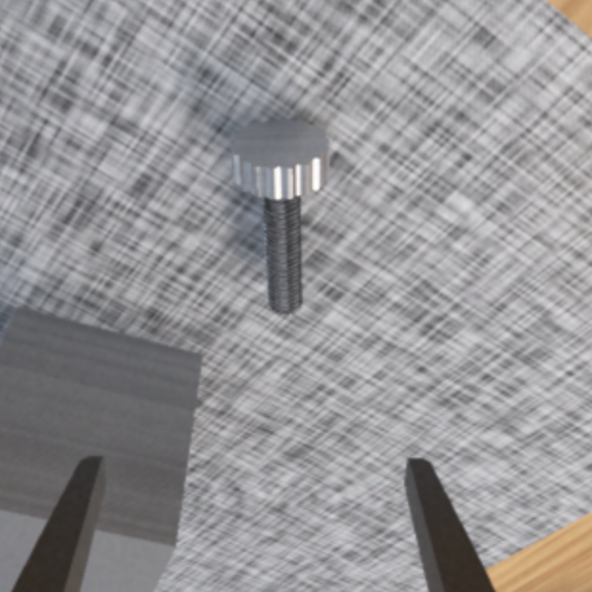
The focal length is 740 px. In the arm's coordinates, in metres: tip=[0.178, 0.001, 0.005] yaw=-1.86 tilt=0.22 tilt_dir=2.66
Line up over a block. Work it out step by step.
Block: pixel (33, 451)
Spot straight below the gripper: (269, 230)
Error right in the picture ≈ -0.049 m
Error up in the picture ≈ -0.039 m
Picture right, in the arm's axes = (cos(yaw), sin(yaw)) = (cos(-1.86), sin(-1.86)) = (-0.285, -0.958)
Picture up, in the arm's axes = (-sin(yaw), cos(yaw)) = (0.958, -0.285)
Move = error right × picture right + error up × picture up = -0.049 × (-0.285, -0.958) + (-0.039) × (0.958, -0.285) = (-0.023, 0.058) m
New position = tip + move = (0.178, 0.001) + (-0.023, 0.058) = (0.155, 0.059) m
Length of the move = √((-0.023)² + 0.058²) = 0.062 m
Lined up already (within 0.02 m)? 0.062 ≥ 0.02, so no
